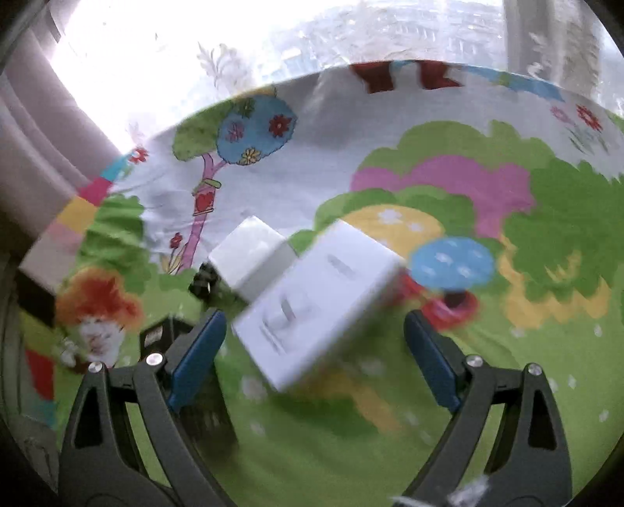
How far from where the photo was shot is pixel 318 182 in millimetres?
203

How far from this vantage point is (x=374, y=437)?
9.0cm

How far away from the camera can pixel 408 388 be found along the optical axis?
3.93 inches

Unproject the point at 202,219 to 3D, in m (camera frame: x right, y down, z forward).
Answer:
(-0.115, -0.025, 0.226)

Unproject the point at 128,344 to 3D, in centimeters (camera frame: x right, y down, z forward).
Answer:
(-19.1, 10.3, 17.5)

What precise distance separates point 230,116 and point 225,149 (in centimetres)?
4.4

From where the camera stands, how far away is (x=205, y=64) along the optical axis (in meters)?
0.216

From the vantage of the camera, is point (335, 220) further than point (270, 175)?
No

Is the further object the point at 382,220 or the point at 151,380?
the point at 382,220

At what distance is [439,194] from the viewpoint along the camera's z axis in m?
0.154

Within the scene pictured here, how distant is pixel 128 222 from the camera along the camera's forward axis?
229mm

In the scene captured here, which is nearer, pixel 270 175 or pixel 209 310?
pixel 209 310

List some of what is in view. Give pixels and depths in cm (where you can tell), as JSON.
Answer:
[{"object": "green bed cover", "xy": [477, 436]}, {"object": "small white box", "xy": [252, 257], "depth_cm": 13.5}, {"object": "large white box", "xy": [316, 300], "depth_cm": 10.7}]

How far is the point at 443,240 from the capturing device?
0.454ft

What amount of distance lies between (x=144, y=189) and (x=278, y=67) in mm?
230

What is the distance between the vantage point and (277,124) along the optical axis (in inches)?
9.10

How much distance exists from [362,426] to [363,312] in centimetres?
6.4

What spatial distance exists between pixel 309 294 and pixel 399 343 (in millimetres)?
57
